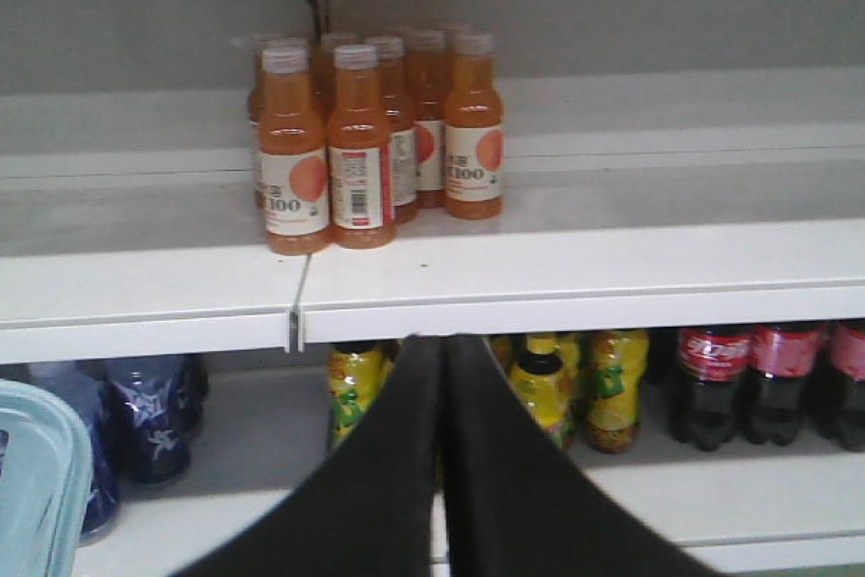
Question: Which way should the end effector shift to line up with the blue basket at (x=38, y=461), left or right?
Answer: Left.

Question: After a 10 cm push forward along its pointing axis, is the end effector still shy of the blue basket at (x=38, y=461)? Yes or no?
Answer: Yes.

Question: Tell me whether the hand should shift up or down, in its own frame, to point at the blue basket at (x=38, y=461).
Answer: Down.

